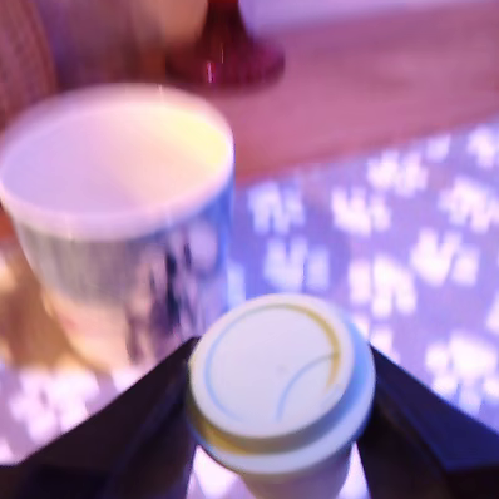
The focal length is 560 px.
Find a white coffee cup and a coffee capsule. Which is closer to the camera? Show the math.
White coffee cup: at (114, 206), depth ≈ 24.8 cm
Coffee capsule: at (278, 389), depth ≈ 9.8 cm
Depths: 9.8 < 24.8
Answer: coffee capsule
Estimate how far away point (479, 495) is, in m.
0.063
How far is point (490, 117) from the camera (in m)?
0.375
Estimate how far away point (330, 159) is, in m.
0.340
